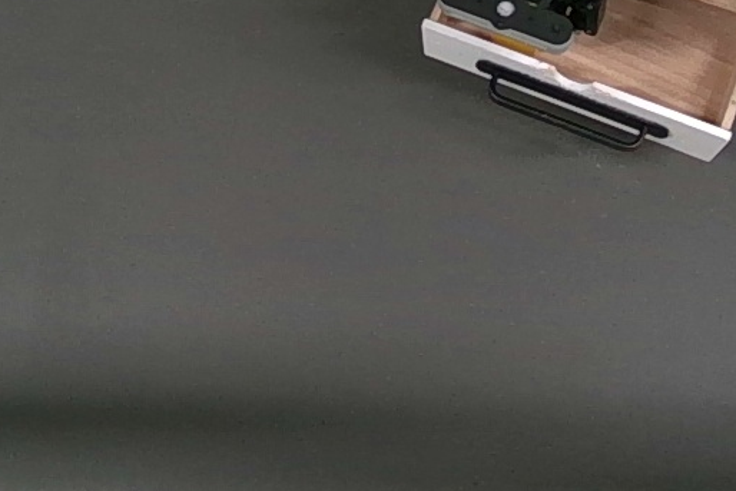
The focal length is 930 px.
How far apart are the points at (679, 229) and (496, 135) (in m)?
0.232
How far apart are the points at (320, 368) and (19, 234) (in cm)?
38.2
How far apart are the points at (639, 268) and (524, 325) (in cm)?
14.3
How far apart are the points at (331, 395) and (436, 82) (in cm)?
38.0
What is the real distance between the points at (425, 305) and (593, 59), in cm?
32.6
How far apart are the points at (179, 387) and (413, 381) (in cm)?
25.3
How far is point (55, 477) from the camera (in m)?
0.985
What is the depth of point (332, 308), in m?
1.035
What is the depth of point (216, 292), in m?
1.048
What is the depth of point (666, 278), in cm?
103.1
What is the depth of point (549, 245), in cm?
104.9
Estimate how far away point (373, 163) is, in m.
1.092
